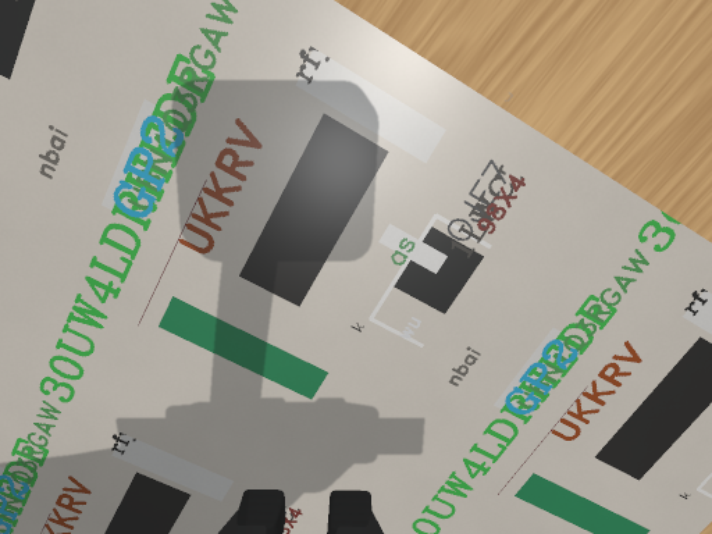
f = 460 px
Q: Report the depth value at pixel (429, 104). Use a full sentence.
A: The depth of pixel (429, 104) is 4.6 inches.
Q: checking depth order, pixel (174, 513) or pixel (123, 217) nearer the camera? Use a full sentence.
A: The nearer to the camera, of pixel (174, 513) and pixel (123, 217), is pixel (123, 217).
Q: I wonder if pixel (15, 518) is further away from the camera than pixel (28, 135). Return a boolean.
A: True
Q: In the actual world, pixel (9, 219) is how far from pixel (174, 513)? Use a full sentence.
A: Taking depth into account, pixel (9, 219) and pixel (174, 513) are 4.2 inches apart.
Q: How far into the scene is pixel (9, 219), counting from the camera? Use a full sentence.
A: The camera is separated from pixel (9, 219) by 4.9 inches.
